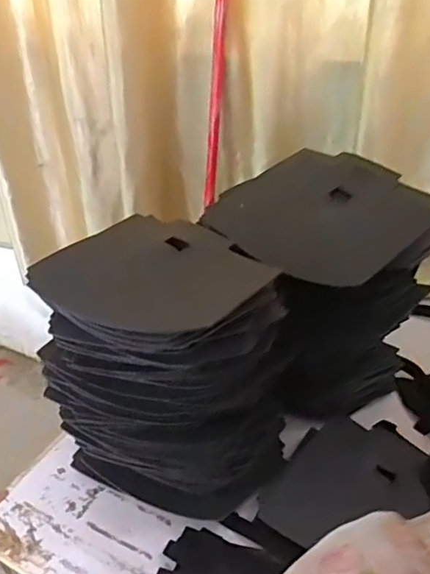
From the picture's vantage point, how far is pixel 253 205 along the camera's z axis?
719 mm

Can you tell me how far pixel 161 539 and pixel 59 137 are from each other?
1052 mm

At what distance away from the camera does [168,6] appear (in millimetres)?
1129

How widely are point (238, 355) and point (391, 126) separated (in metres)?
0.568

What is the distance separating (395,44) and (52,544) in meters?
0.849

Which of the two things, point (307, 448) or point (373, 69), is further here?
point (373, 69)

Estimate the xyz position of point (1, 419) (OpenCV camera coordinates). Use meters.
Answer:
(-0.679, 0.420, 1.739)

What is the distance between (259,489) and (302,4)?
78.0cm

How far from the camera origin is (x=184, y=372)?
0.590m

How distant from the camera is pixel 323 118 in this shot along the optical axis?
107.8 centimetres

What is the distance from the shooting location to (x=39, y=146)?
1.438 m

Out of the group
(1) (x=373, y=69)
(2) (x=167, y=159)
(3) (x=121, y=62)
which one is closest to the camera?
(1) (x=373, y=69)

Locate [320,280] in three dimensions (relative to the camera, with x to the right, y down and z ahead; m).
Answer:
(0.115, -0.004, 0.657)

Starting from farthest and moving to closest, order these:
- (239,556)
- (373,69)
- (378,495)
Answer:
(373,69)
(378,495)
(239,556)

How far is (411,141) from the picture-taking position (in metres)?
1.001

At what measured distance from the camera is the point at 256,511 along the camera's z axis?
2.222 ft

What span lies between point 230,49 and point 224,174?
23.2cm

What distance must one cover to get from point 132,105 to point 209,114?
15.2 centimetres

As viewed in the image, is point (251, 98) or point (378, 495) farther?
point (251, 98)

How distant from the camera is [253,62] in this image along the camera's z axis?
3.575 feet

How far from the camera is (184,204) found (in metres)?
1.311

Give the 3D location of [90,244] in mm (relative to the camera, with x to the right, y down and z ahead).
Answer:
(-148, -48, 677)
